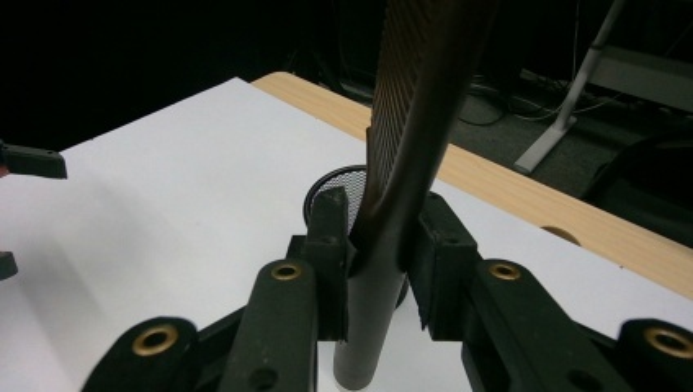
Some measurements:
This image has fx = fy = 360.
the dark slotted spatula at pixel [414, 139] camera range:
66 millimetres.
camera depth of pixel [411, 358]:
275 millimetres.
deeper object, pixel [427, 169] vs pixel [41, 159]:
Pixel [41, 159].
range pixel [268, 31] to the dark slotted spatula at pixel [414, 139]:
1512 millimetres.
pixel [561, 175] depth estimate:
1349 millimetres.
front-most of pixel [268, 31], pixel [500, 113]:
Pixel [268, 31].
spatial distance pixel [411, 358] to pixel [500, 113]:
1620 millimetres.
